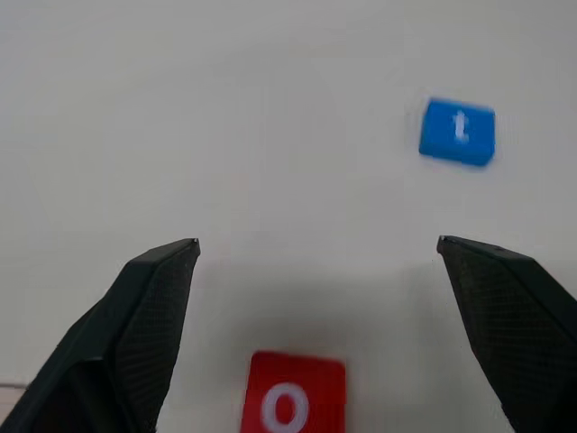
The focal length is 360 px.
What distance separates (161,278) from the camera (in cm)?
7.5

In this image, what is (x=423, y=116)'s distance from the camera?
16.6cm

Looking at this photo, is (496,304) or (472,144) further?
(472,144)

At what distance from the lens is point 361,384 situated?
107 mm

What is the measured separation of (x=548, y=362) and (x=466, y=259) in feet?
0.101

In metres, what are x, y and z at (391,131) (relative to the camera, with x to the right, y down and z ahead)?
(0.050, -0.039, 0.163)

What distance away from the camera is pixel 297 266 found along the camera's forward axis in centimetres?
12.4

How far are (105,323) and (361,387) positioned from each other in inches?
3.08

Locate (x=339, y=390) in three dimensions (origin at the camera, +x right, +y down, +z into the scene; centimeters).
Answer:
(1.6, 5.0, 10.1)

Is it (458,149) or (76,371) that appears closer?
(76,371)

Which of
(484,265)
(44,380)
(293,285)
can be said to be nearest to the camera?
(44,380)

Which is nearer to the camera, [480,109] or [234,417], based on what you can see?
[234,417]

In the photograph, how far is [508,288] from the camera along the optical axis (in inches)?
2.81

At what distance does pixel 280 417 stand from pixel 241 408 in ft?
0.046

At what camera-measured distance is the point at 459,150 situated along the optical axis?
0.484 ft

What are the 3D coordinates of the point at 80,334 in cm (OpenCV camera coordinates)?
(-3.5, 2.0, 6.1)

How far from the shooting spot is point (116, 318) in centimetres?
6.2

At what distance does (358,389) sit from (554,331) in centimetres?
6.2

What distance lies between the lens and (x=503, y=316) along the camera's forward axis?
0.073 meters

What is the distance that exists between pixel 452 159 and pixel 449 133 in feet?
0.037

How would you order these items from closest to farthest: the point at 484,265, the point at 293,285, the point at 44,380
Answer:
the point at 44,380 → the point at 484,265 → the point at 293,285

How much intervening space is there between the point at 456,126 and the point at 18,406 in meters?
0.165

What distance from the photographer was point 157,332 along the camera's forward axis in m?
0.072
